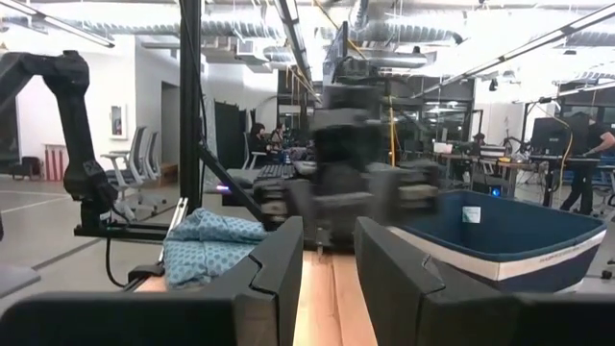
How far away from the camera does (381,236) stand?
3.47 inches

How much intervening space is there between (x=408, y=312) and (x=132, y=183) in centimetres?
400.3

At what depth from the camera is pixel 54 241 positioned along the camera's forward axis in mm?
2812

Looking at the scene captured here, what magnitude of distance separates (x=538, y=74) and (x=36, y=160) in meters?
7.929

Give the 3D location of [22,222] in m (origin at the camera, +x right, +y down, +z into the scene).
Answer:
(-2.993, 0.510, 3.268)

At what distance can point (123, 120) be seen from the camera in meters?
4.841

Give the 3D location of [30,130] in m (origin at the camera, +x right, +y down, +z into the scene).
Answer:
(-4.189, -0.676, 4.701)

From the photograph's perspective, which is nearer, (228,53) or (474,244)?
(474,244)

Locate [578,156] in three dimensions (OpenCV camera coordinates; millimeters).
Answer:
(3155, -211, 3544)

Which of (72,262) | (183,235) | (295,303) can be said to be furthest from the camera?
(72,262)

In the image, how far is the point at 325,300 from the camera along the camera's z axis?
1.665 ft

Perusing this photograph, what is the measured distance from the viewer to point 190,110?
2.262 feet

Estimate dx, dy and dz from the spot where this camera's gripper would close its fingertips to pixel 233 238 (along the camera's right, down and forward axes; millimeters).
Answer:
(-149, 108, 504)

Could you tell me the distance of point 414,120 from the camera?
5.449m

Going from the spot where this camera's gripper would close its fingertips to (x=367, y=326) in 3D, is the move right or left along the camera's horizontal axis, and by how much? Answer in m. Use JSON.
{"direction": "right", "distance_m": 0.081}

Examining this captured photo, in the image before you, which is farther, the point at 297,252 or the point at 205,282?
the point at 205,282

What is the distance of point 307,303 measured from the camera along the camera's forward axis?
1.634 ft

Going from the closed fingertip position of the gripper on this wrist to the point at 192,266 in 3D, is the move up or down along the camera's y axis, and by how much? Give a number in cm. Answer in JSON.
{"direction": "down", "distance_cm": 13.9}

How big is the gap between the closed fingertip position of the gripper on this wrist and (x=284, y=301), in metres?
0.053

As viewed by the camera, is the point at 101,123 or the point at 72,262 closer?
the point at 72,262

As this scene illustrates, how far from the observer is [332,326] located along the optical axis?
1.450ft

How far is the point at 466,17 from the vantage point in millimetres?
4371

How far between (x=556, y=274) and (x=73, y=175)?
3.079 feet

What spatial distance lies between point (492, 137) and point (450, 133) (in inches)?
25.39

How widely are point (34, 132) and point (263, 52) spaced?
3.806 metres

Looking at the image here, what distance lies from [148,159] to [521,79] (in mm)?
5631

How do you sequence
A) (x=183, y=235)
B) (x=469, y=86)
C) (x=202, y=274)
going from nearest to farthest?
(x=202, y=274) → (x=183, y=235) → (x=469, y=86)
